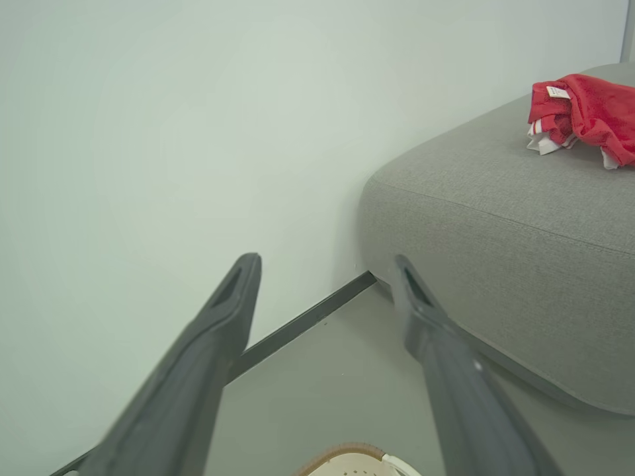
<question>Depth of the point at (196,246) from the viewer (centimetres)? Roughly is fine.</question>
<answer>56</answer>
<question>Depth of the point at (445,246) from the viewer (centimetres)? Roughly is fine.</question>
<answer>49</answer>
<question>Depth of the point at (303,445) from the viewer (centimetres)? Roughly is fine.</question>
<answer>52</answer>
